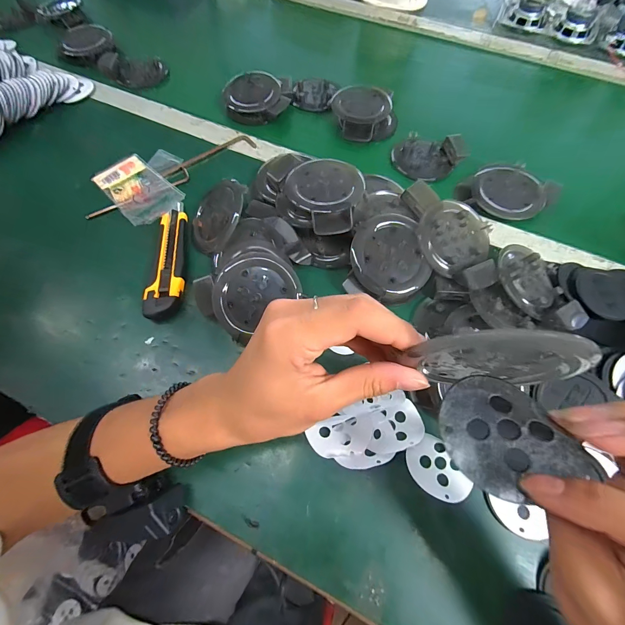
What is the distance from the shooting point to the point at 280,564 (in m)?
0.250

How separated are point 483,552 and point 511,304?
0.230 metres

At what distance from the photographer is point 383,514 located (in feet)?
0.877

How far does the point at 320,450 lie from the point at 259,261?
0.192m

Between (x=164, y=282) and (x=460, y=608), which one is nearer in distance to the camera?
(x=460, y=608)

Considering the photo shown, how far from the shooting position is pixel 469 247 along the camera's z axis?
0.344 meters

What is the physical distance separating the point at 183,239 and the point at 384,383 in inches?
11.98

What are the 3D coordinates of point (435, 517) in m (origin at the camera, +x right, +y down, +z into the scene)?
(0.109, 0.181, 0.271)

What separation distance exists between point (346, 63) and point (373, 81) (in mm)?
76

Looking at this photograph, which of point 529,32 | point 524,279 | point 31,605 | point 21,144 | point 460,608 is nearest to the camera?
point 460,608

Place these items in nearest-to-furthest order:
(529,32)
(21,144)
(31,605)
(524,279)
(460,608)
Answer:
1. (460,608)
2. (524,279)
3. (21,144)
4. (529,32)
5. (31,605)

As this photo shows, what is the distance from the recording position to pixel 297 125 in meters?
0.507

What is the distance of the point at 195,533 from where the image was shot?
13.73 inches

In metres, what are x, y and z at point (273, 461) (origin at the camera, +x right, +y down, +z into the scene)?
(-0.036, 0.140, 0.288)

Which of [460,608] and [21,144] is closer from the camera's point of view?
[460,608]

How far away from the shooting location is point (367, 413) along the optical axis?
0.286 metres

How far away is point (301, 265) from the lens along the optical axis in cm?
35.2

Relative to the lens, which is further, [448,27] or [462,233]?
[448,27]

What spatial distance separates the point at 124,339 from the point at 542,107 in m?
0.994

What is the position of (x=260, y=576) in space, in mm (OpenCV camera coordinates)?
(-64, 326, 379)

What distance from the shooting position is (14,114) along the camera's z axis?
44.0cm

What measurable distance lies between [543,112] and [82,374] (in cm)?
105.0

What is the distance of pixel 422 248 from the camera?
330 millimetres
